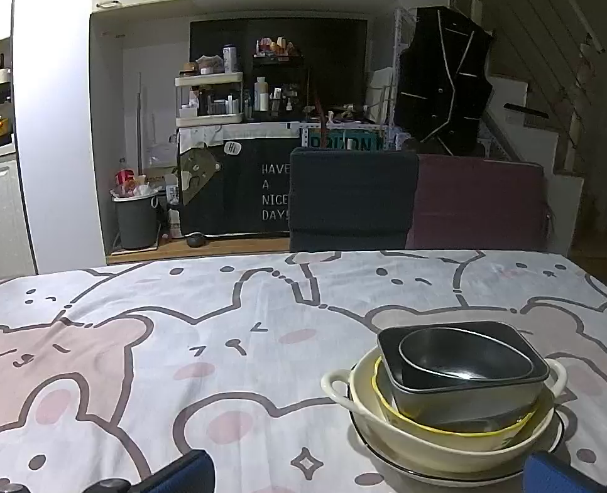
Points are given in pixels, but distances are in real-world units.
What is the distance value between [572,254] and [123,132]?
278.3 centimetres

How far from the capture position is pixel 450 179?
2108 mm

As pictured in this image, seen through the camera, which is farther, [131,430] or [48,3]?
[48,3]

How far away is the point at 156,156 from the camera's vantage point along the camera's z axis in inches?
103.65

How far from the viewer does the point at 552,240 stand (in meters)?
2.51

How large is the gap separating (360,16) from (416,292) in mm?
2227

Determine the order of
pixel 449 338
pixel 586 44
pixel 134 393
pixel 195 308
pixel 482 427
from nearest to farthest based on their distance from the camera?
pixel 482 427 < pixel 449 338 < pixel 134 393 < pixel 195 308 < pixel 586 44

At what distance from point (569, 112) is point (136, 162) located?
2446 mm

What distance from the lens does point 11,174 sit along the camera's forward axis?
84.07 inches

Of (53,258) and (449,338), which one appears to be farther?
(53,258)

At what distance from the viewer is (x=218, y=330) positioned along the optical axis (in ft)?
1.98

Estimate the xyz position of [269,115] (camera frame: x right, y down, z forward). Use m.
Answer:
(-0.181, -0.659, 2.288)

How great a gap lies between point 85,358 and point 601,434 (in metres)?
0.61

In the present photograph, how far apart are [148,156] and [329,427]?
98.35 inches

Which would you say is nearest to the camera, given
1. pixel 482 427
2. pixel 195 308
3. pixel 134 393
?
pixel 482 427

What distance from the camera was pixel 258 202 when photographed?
2.40 metres

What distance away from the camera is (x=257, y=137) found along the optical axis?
89.94 inches

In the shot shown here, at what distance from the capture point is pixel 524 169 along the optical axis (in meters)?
2.17

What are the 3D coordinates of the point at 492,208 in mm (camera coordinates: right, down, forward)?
(917, -212, 2193)

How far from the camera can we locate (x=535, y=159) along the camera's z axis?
91.42 inches

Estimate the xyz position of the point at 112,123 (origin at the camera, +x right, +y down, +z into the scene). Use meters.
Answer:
(-1.047, -0.711, 2.384)

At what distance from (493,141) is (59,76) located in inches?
86.88

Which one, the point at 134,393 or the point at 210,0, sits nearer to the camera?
the point at 134,393
